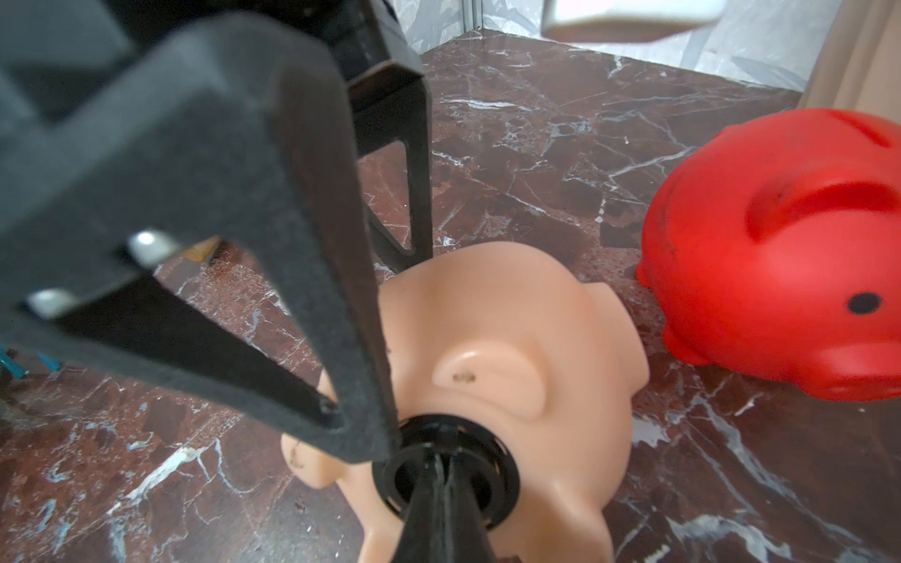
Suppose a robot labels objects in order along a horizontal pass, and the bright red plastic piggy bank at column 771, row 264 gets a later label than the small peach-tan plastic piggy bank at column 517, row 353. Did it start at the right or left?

left

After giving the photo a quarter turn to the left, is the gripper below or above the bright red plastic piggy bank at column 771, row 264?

below

